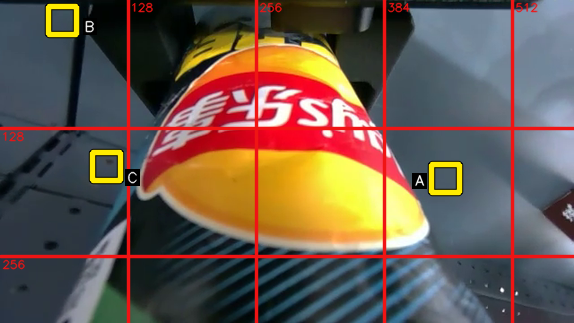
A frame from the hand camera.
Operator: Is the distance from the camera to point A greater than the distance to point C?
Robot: yes
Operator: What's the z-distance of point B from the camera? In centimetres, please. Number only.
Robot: 18.1
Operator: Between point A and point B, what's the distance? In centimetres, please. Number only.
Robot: 34.8
